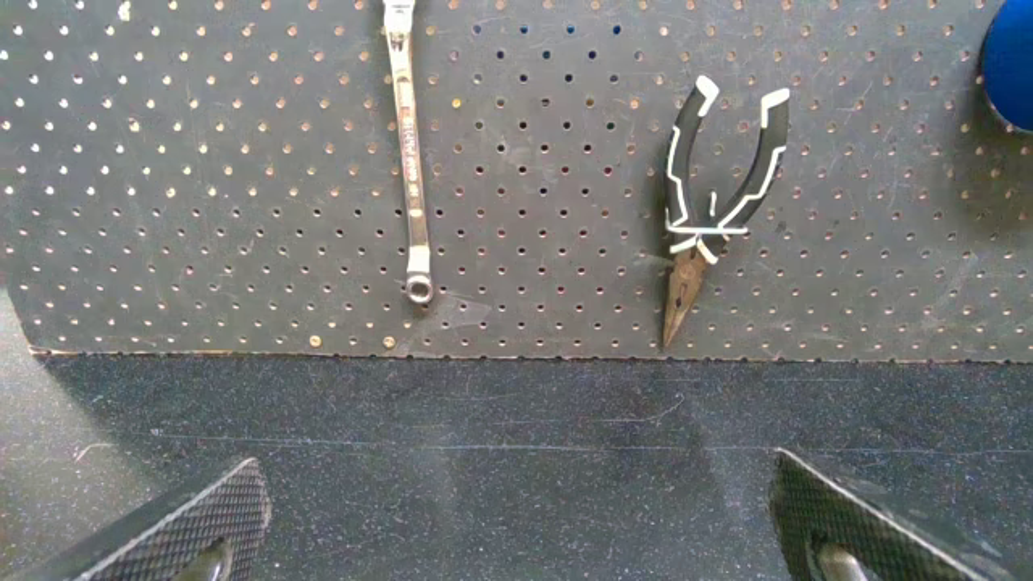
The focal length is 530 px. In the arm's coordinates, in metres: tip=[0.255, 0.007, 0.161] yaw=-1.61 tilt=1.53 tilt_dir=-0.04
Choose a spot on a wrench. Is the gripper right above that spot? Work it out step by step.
Wrench: pixel (412, 154)
Spot straight below the gripper: below the picture
Gap right in the picture ≈ -0.069 m
Gap up in the picture ≈ 0.235 m
Picture right, in the arm's axes = (cos(yaw), sin(yaw)) = (cos(-1.61), sin(-1.61)) = (-0.039, -0.999)
Picture up, in the arm's axes = (-sin(yaw), cos(yaw)) = (0.999, -0.039)
Move = gap right · picture right + gap up · picture up = -0.069 · (-0.039, -0.999) + 0.235 · (0.999, -0.039) = (0.237, 0.060) m
New position = tip + move = (0.255, 0.007) + (0.237, 0.060) = (0.492, 0.067) m
Distance to move = √(0.237² + 0.060²) = 0.244 m
Lined up (within 0.02 m)? 0.244 ≥ 0.02, so no
